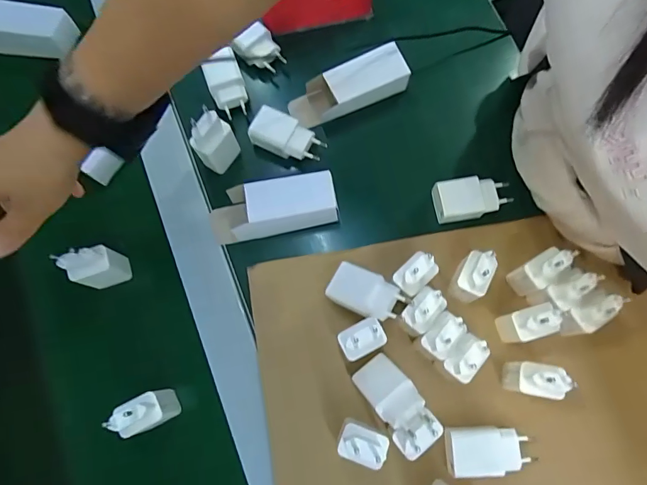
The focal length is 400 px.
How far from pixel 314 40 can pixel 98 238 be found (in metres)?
0.347

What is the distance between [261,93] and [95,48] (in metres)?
0.252

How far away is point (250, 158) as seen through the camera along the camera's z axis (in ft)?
1.529

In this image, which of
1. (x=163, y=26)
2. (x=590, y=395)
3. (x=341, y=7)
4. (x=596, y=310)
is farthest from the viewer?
(x=341, y=7)

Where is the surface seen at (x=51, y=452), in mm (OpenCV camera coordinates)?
(-348, 271, 525)

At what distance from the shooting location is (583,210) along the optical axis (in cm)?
33.9

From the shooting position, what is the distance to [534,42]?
1.295 feet

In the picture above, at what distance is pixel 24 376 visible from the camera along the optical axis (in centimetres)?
54.8

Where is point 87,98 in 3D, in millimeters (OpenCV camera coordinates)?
(-155, -94, 283)

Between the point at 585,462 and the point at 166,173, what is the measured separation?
19.57 inches

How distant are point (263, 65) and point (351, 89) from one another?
0.396 ft

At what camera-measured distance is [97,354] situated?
0.451 metres

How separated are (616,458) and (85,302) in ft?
1.840

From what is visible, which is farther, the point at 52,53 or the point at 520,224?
the point at 52,53

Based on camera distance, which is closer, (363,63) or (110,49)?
(110,49)

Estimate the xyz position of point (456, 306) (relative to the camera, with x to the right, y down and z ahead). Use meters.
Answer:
(0.139, 0.067, 0.409)

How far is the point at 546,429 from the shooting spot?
14.09 inches

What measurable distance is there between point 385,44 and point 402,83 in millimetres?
43

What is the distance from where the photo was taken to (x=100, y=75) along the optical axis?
292 millimetres

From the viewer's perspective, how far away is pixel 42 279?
445mm

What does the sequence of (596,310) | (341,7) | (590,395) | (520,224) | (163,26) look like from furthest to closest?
(341,7) > (520,224) > (590,395) > (596,310) > (163,26)

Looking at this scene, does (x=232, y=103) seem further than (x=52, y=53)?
No

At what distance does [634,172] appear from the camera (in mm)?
198
